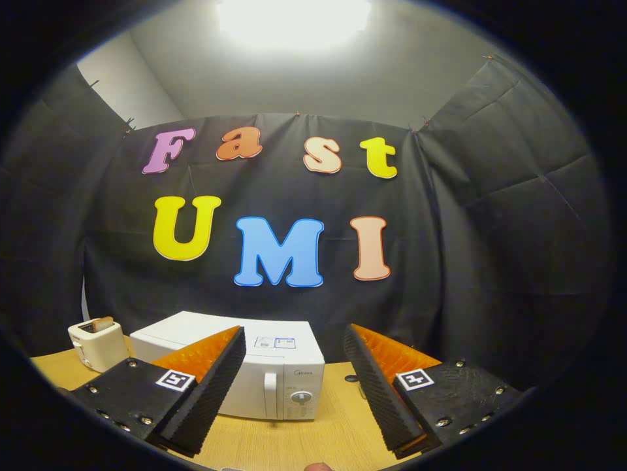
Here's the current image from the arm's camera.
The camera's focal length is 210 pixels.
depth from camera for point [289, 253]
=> The depth is 32.2 inches.
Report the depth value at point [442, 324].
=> 25.5 inches, roughly.
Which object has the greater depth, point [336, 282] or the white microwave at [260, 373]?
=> Point [336, 282], by depth.
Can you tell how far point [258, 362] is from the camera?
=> Its depth is about 11.6 inches.
